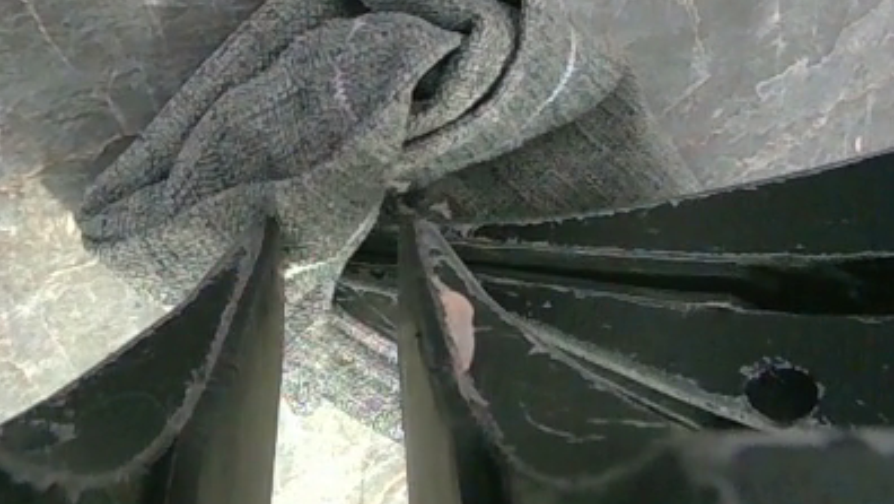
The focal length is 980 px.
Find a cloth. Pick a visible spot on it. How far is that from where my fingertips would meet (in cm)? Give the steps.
Where the fingertips would meet: at (336, 243), depth ≈ 14.9 cm
Cloth: at (409, 82), depth ≈ 15.4 cm
Forward = object depth − fingertip depth = 15.4 − 14.9 = 0.5 cm
Right of the fingertips ≈ 1.1 cm
Down from the fingertips ≈ -2.5 cm
Distance = √(forward² + right² + down²) = √(0.5² + 1.1² + (-2.5)²) = 2.8 cm
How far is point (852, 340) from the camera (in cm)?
13.1
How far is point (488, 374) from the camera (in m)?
0.088
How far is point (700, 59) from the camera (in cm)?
23.2
